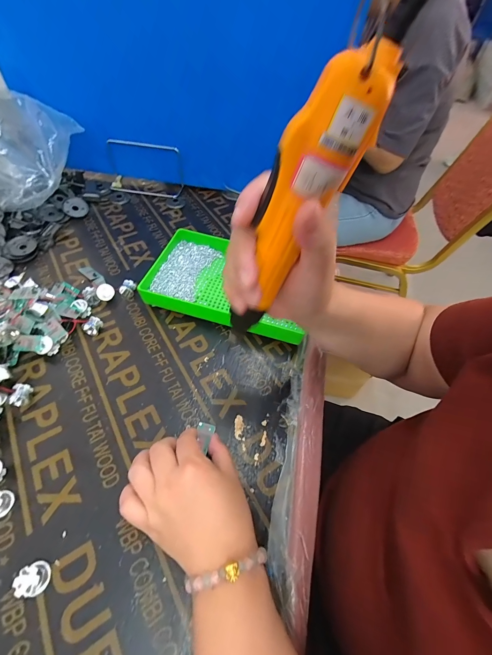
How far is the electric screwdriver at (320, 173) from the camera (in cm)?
18.9
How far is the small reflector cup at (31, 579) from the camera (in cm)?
24.6
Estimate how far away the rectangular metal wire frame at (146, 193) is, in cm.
58.9
